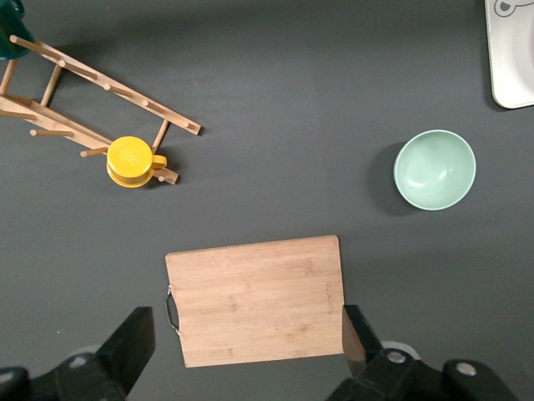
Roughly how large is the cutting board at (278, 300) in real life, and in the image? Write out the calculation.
True size ≈ 32.4 cm
Endpoints: (178, 311), (342, 294)
Apparent size = √((342 − 178)² + (311 − 294)²) = 165 px
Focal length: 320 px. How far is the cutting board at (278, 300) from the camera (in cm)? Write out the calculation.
Depth = focal length × true size ÷ apparent size = 320 × 32.4 ÷ 165 = 62.8 cm
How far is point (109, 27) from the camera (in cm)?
57.6
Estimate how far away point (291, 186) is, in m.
0.606
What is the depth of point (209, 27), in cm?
57.1
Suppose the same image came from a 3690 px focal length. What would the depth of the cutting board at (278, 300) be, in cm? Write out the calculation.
Depth = focal length × true size ÷ apparent size = 3690 × 32.4 ÷ 165 = 724.6 cm
